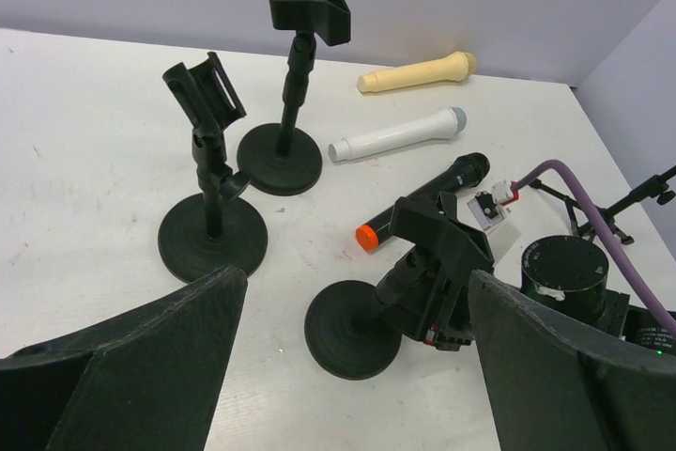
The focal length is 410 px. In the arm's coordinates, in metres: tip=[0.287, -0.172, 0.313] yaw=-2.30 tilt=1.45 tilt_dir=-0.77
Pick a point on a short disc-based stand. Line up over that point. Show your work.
Short disc-based stand: at (211, 232)
Where the gripper would land: (263, 404)
Gap right in the image ≈ -0.080 m
Gap up in the image ≈ 0.160 m
Image right, in the arm's axes = (cos(yaw), sin(yaw)) = (cos(-2.30), sin(-2.30)) = (-0.666, -0.746)
Image up, in the arm's axes = (-sin(yaw), cos(yaw)) = (0.746, -0.666)
Move = gap right * image right + gap up * image up = -0.080 * (-0.666, -0.746) + 0.160 * (0.746, -0.666) = (0.173, -0.047) m
Target = tip + move = (0.287, -0.172) + (0.173, -0.047) = (0.460, -0.219) m
Length of the move = sqrt(0.173^2 + (-0.047)^2) = 0.179 m
Already lined up (within 0.02 m)? 0.179 >= 0.02, so no
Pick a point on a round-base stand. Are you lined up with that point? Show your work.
Round-base stand: at (195, 254)
Where the gripper would land: (263, 404)
Gap right in the image ≈ -0.092 m
Gap up in the image ≈ 0.139 m
Image right, in the arm's axes = (cos(yaw), sin(yaw)) = (cos(-2.30), sin(-2.30)) = (-0.666, -0.746)
Image up, in the arm's axes = (-sin(yaw), cos(yaw)) = (0.746, -0.666)
Move = gap right * image right + gap up * image up = -0.092 * (-0.666, -0.746) + 0.139 * (0.746, -0.666) = (0.165, -0.024) m
Target = tip + move = (0.287, -0.172) + (0.165, -0.024) = (0.452, -0.196) m
Length of the move = sqrt(0.165^2 + (-0.024)^2) = 0.167 m
Lined up (within 0.02 m)? 0.167 >= 0.02, so no
